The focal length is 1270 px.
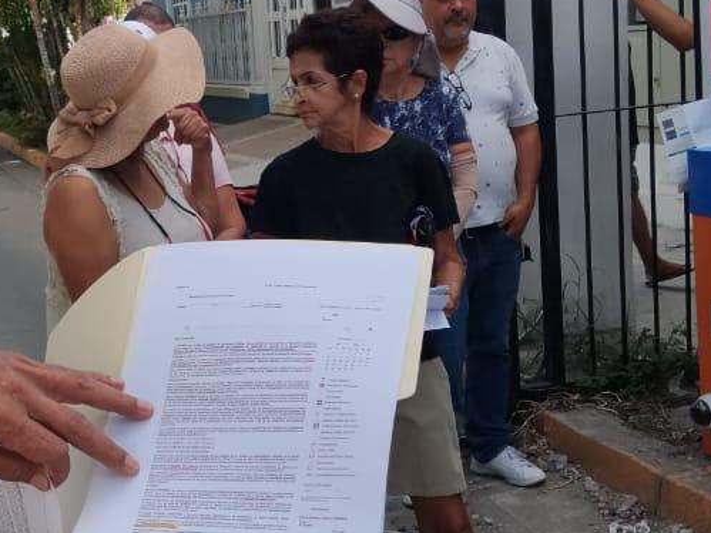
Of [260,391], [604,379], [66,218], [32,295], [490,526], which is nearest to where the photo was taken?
[260,391]

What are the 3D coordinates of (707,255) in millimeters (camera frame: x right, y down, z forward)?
(1222, -39, 4664)

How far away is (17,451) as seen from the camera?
53.0 inches

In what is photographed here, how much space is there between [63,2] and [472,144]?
1274 cm

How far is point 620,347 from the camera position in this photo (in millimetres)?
5987

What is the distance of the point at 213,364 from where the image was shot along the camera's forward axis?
56.1 inches

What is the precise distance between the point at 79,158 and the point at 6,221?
9.42 metres

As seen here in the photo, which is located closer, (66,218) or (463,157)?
(66,218)

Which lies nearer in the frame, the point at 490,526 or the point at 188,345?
the point at 188,345

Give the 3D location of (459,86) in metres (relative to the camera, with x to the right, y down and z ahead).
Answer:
(0.39, -0.69, 4.96)

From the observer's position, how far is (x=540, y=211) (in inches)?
217

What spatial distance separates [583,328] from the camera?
6211 mm

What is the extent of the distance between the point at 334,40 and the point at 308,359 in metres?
2.40

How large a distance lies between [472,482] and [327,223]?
1800 mm

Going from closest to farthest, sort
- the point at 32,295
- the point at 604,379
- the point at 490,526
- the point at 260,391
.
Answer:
the point at 260,391, the point at 490,526, the point at 604,379, the point at 32,295

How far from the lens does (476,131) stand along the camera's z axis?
4.94m

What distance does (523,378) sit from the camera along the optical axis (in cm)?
573

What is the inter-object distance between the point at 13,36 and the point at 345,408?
17627 mm

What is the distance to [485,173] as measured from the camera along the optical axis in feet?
16.2

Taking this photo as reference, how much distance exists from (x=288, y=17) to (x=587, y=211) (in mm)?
12199

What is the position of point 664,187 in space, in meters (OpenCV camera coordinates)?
(2.37, -0.62, 10.27)

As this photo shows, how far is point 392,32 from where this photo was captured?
4.52 meters

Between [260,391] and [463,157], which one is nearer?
[260,391]
